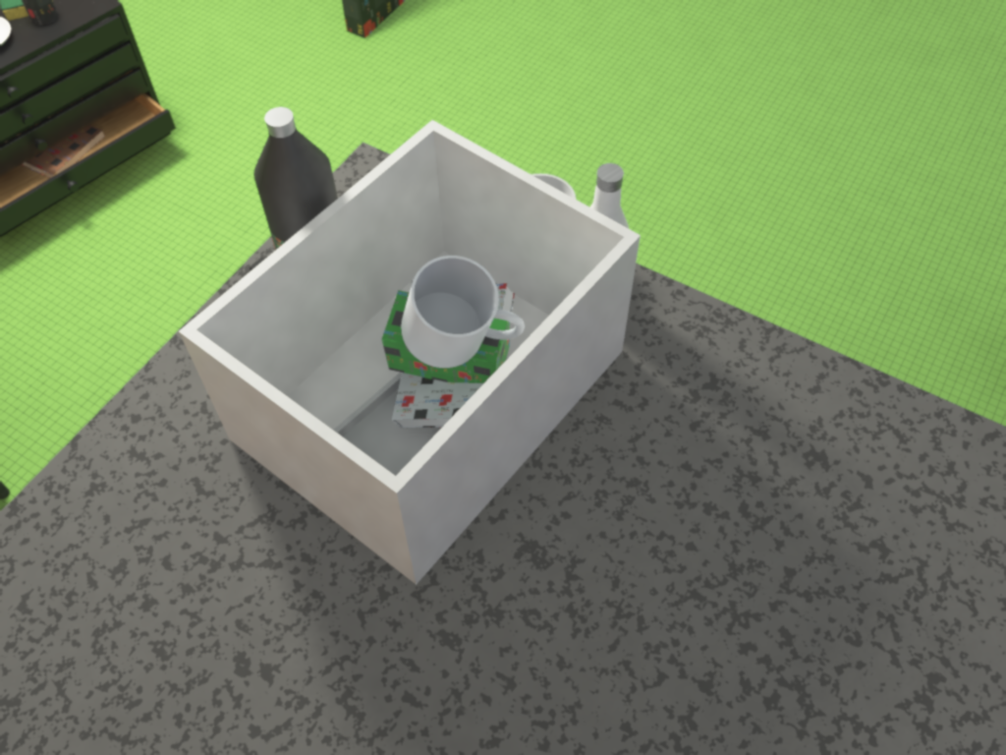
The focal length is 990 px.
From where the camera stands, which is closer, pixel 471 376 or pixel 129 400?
pixel 471 376

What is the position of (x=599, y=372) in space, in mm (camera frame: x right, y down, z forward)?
(121, -7, 1235)

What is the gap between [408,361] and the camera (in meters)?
1.144

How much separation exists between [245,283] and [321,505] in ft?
0.873

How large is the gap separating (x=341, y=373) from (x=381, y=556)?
0.846 ft

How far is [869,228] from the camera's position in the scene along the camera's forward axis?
257.1 centimetres

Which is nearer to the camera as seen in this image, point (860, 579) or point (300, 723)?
point (300, 723)

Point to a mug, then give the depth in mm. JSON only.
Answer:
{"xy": [453, 310], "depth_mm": 1108}

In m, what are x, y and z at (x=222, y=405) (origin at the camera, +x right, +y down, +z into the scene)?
(-0.314, 0.031, 1.108)

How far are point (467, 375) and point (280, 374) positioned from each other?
0.232 metres

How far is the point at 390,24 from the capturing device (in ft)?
10.023

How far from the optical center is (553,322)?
3.341 feet

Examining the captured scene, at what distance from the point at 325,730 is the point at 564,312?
492 millimetres

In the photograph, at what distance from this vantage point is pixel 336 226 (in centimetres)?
112.2

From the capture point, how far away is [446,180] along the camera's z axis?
123.5cm

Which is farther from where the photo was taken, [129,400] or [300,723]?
[129,400]

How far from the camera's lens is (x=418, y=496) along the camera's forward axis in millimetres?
959

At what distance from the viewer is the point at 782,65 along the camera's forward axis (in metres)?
2.932
